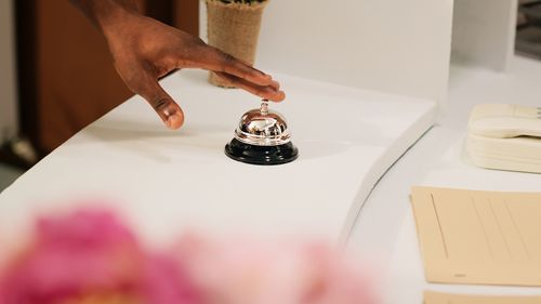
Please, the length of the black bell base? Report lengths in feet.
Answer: about 0.3ft
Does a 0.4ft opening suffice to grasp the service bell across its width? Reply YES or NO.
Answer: YES
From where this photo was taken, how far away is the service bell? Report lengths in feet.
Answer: about 5.3ft
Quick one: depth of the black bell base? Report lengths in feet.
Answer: about 5.3ft
